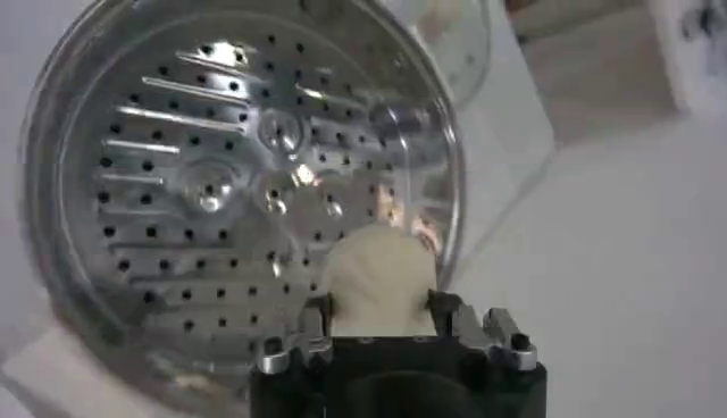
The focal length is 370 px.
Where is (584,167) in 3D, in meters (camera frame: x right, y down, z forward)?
(0.402, -0.086, 0.677)

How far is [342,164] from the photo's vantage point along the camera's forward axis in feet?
1.116

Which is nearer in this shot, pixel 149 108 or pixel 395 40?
pixel 149 108

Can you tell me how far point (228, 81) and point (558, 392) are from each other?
0.441 meters

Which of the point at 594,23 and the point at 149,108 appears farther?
the point at 594,23

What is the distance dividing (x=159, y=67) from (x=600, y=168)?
68.2cm

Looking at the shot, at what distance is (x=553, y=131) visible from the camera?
83.5 centimetres

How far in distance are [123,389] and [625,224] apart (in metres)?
0.606

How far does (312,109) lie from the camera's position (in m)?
0.323

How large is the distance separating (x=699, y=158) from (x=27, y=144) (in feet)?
2.487

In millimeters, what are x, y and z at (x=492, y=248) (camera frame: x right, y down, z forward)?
(219, 58, 641)

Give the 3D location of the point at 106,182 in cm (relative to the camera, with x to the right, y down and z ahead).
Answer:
(-17.2, -2.1, 24.3)

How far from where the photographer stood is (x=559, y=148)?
2.538ft

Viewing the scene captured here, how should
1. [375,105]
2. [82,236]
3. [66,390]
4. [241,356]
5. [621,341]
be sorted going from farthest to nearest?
[621,341]
[375,105]
[241,356]
[82,236]
[66,390]

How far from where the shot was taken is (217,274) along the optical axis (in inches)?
11.26

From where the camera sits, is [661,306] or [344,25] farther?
[661,306]

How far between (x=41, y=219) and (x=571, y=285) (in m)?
0.548

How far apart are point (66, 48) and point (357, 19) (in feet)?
0.620

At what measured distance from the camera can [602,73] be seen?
0.922 meters

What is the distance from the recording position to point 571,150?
2.424 feet

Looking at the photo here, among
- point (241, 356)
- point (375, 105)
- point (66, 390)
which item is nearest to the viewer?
point (66, 390)

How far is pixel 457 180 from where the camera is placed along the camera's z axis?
0.320 meters

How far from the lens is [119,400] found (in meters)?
0.208
